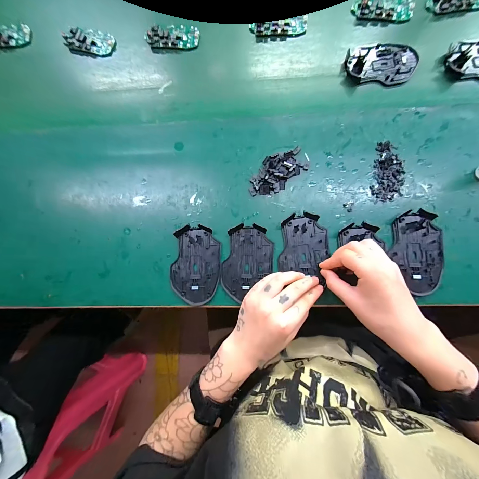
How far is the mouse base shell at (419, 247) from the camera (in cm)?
30.5
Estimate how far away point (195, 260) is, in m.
0.318
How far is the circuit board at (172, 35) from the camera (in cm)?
38.5
